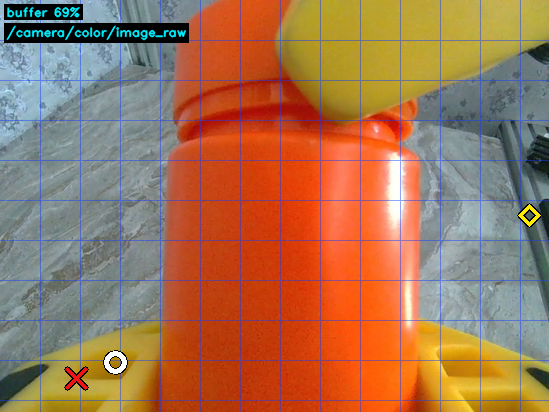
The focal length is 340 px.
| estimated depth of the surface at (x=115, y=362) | 6.7cm |
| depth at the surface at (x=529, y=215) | 44.4cm |
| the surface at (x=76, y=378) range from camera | 6.1cm |
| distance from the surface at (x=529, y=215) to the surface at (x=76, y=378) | 53.4cm |
